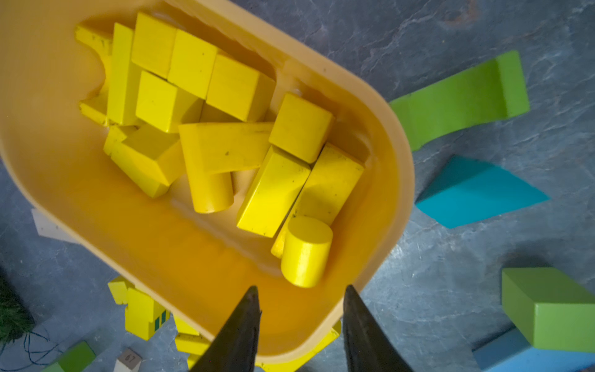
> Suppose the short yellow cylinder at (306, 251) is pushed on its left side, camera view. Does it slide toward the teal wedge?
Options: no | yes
yes
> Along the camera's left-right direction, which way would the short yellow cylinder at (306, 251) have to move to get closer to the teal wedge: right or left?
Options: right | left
right
